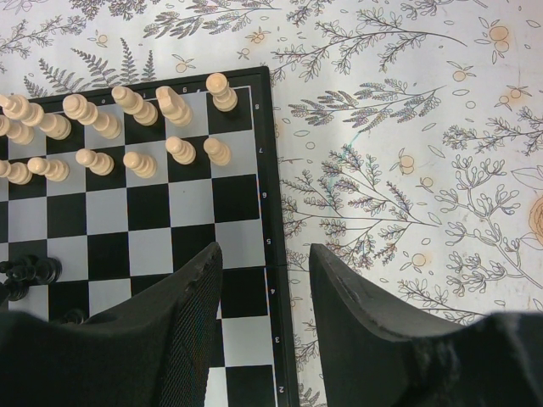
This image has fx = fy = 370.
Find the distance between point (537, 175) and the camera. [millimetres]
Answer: 253mm
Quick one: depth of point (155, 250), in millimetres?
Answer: 256mm
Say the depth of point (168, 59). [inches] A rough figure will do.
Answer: 11in
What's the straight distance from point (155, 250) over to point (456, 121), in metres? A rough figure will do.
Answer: 0.23m
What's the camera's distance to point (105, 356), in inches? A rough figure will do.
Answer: 2in
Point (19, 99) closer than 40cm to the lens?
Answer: yes
